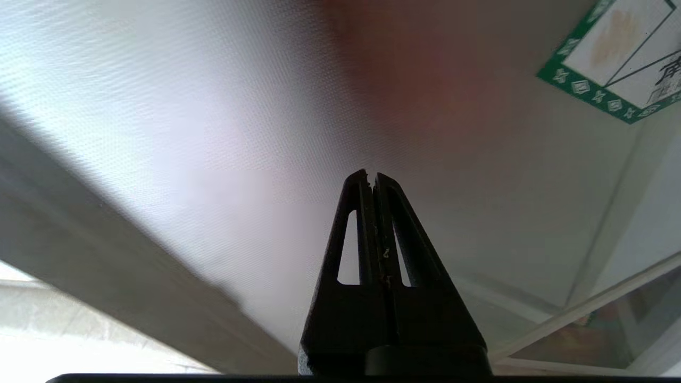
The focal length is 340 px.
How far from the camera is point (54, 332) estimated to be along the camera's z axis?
5.864 feet

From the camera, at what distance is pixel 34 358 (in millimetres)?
1741

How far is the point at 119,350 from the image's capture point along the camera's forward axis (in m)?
1.627

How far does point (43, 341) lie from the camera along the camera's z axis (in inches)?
70.13
